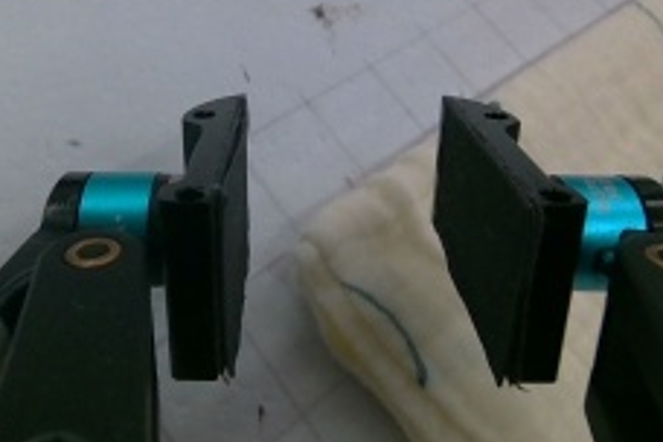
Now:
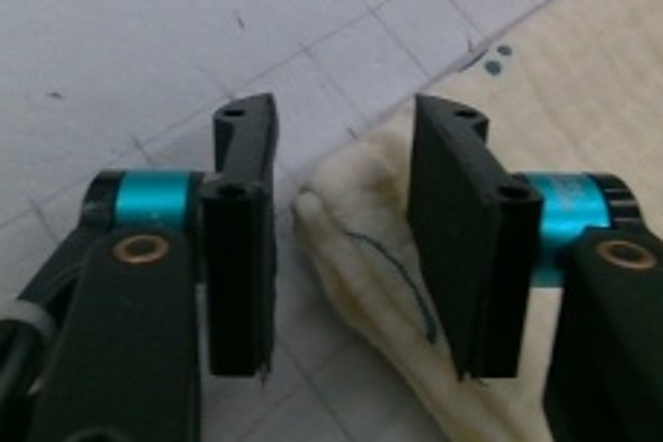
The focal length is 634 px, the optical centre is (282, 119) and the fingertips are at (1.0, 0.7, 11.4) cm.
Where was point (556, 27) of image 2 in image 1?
[544, 84]
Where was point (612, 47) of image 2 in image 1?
[595, 104]
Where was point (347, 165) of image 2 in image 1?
[345, 212]
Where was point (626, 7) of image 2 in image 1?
[610, 66]
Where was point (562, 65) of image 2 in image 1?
[549, 120]
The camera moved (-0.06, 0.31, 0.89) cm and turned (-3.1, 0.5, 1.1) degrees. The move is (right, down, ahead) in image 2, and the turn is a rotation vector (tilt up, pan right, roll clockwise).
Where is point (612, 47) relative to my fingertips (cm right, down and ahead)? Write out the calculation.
Match in image 1: (595, 104)
Lens distortion: small
Corrected for the turn = (595, 104) rotated by (3.1, -0.5, -1.1) degrees = (588, 64)
Parallax in x = 588 - 612 = -24 px
Pixels from centre = 588 - 282 = 306 px
Depth = (focal length * move right - pixels from centre * move ahead) / parallax = (634 * (-0.06) - 306 * 0.89) / (-24) = (-38.04 - 272.34) / (-24) = -310.38 / (-24) = 12.9 cm
Right of the camera = (x - centre x) * depth / focal length = (612 - 282) * 12.9 / 634 = 6.7 cm
Down from the camera = (y - centre y) * depth / focal length = (47 - 119) * 12.9 / 634 = -1.5 cm
Offset = (right, down, depth) - fingertips = (6.7, -1.5, 12.9) - (1.0, 0.7, 11.4) = (5.7, -2.2, 1.5) cm
Between the fingers? no
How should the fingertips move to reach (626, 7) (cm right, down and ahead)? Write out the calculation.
Match in image 1: (610, 66)
Lens distortion: small
Corrected for the turn = (610, 66) rotated by (3.1, -0.5, -1.1) degrees = (604, 25)
Parallax in x = 604 - 626 = -22 px
Pixels from centre = 604 - 282 = 322 px
Depth = (focal length * move right - pixels from centre * move ahead) / parallax = (634 * (-0.06) - 322 * 0.89) / (-22) = (-38.04 - 286.58) / (-22) = -324.62 / (-22) = 14.8 cm
Right of the camera = (x - centre x) * depth / focal length = (626 - 282) * 14.8 / 634 = 8.0 cm
Down from the camera = (y - centre y) * depth / focal length = (7 - 119) * 14.8 / 634 = -2.6 cm
Offset = (right, down, depth) - fingertips = (8.0, -2.6, 14.8) - (1.0, 0.7, 11.4) = (7.0, -3.3, 3.4) cm
Between the fingers? no
